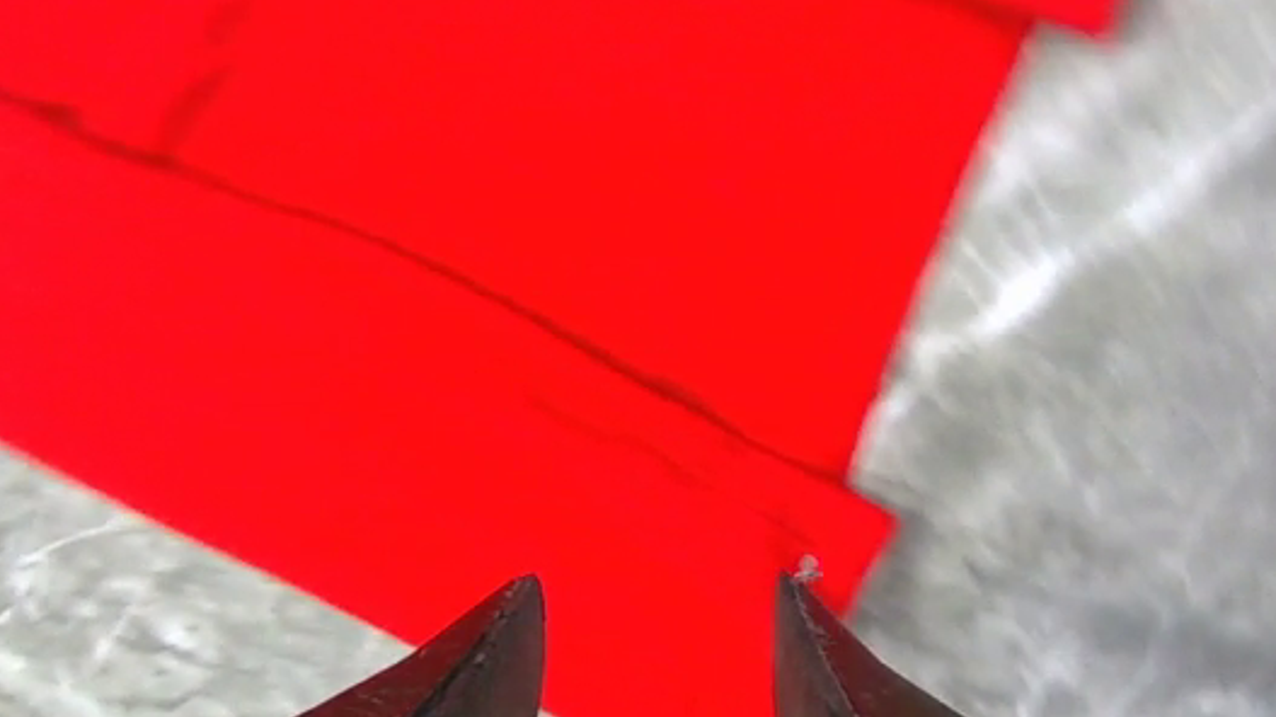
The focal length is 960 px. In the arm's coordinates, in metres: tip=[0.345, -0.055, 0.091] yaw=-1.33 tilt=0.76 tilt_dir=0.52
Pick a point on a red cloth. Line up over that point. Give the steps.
Red cloth: at (434, 257)
Going straight down, the gripper lands at: (756, 512)
Gap right in the image: about -0.083 m
Gap up in the image: about 0.062 m
Image right, in the arm's axes = (cos(yaw), sin(yaw)) = (cos(-1.33), sin(-1.33)) = (0.238, -0.971)
Image up, in the arm's axes = (-sin(yaw), cos(yaw)) = (0.971, 0.238)
Move = gap right * image right + gap up * image up = -0.083 * (0.238, -0.971) + 0.062 * (0.971, 0.238) = (0.040, 0.095) m
Target = tip + move = (0.345, -0.055) + (0.040, 0.095) = (0.385, 0.040) m
Distance to move = sqrt(0.040^2 + 0.095^2) = 0.103 m
Lined up before the move (within 0.02 m)? 0.103 >= 0.02, so no
